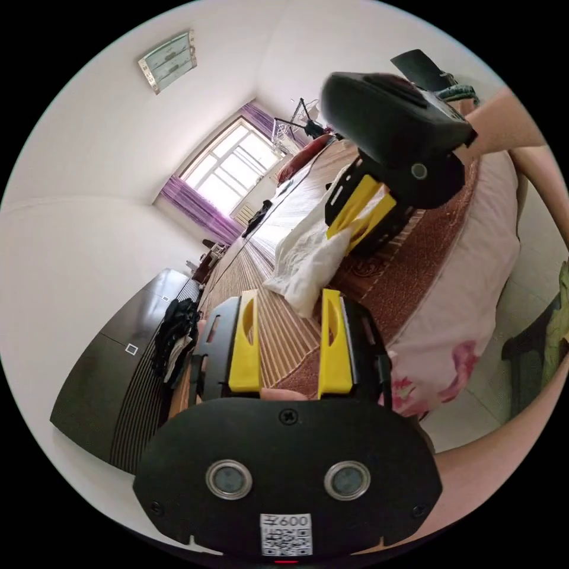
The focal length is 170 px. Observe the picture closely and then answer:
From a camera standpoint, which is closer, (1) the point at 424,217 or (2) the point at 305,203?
(1) the point at 424,217

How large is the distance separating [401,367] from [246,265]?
1.052 m

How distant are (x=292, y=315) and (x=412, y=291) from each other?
0.925 feet

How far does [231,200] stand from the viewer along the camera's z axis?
5317mm

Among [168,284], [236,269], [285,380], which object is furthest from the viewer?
[168,284]

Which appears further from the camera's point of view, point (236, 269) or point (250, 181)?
point (250, 181)

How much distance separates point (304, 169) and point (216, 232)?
185.19 inches

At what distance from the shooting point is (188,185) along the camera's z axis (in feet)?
14.473

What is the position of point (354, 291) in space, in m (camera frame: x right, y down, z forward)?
(0.131, 0.001, 0.315)

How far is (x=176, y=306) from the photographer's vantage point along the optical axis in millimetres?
1140

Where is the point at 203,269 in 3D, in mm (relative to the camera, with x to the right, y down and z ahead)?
(-1856, -461, 3352)

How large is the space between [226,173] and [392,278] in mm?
6617

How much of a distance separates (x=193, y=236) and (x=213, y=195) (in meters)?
1.632

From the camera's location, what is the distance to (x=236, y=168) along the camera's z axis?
191.33 inches

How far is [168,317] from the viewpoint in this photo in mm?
1022

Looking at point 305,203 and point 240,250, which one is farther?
point 240,250

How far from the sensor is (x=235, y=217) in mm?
5511

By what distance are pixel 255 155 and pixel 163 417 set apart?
7049 mm

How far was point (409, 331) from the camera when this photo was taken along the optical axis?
201 millimetres

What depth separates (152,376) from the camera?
1.048 m

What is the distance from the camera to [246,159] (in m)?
4.798

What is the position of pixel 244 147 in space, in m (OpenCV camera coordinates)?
(-1.560, -5.123, 4.565)

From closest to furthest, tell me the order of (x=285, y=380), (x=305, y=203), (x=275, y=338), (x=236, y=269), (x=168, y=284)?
(x=285, y=380)
(x=275, y=338)
(x=305, y=203)
(x=236, y=269)
(x=168, y=284)
